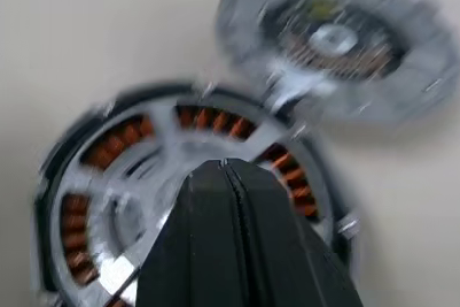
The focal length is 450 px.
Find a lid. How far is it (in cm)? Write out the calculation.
Pixel: (338, 38)
Endpoints: (218, 34), (459, 50)
Span in the image = sqrt((459 - 218)**2 + (50 - 34)**2) = 242 px
True span ~ 9.2 cm
Distance from the camera = focal length * true span / span in the image = 450 * 9.2 / 242 = 17.1 cm
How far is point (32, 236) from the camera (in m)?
0.129
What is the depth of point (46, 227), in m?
0.132
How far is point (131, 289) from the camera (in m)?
0.124
